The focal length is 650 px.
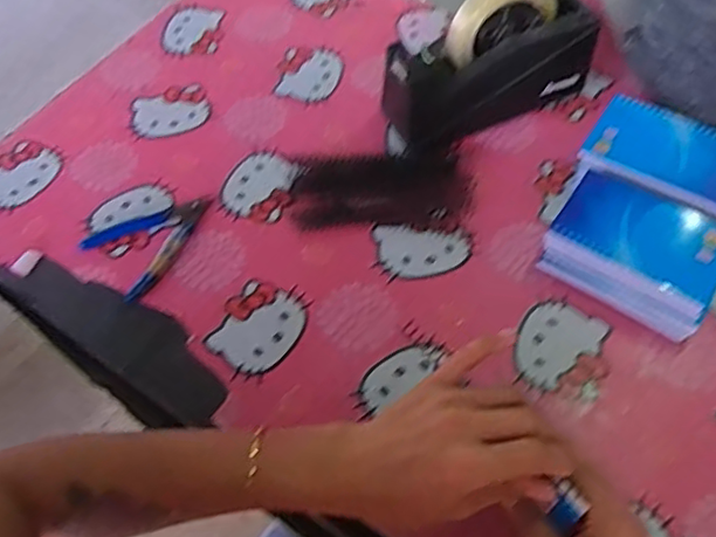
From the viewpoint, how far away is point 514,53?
0.61m

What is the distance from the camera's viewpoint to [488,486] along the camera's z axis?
0.37 meters

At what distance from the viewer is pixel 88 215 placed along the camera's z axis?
2.139 feet

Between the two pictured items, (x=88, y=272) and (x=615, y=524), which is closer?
(x=615, y=524)

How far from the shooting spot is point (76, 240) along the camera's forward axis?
0.64 metres

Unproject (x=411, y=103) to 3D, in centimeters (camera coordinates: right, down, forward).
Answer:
(4.9, -15.3, 60.2)

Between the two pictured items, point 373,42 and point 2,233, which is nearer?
point 2,233

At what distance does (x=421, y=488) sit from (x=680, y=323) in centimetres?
27.2

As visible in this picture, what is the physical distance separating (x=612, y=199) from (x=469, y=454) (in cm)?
28.9

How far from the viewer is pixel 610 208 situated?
550mm

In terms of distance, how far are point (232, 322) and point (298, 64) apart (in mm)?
335

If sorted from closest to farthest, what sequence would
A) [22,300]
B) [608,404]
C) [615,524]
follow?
[615,524] < [608,404] < [22,300]

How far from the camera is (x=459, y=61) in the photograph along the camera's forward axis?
61.6 cm

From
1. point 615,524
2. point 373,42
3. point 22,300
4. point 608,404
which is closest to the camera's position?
point 615,524

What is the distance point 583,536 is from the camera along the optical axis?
15.51 inches

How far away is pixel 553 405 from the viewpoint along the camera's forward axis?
1.684 ft

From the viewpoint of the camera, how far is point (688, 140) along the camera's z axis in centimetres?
58.2

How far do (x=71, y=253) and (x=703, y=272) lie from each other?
560 mm

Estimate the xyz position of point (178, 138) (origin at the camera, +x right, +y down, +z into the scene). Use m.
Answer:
(-0.190, -0.138, 0.702)

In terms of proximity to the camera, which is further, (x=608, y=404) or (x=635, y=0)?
(x=635, y=0)

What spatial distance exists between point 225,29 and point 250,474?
58.1cm

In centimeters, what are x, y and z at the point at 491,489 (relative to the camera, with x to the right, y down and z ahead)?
(7.8, 12.8, 37.7)

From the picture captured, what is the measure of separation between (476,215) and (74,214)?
0.39 meters
